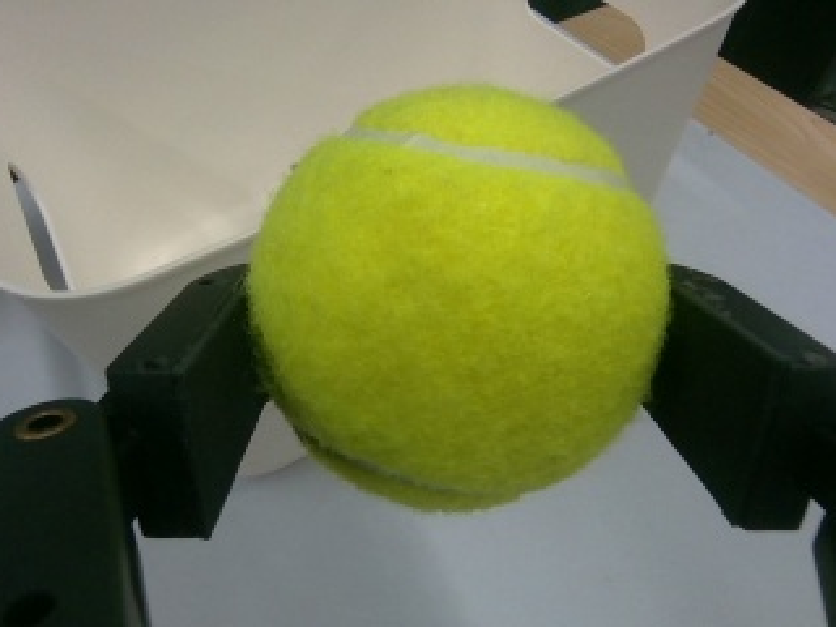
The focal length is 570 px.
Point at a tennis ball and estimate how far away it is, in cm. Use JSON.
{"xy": [458, 273], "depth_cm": 7.1}
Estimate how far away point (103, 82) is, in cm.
26.1
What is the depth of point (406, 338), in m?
0.073
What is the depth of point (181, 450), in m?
0.071
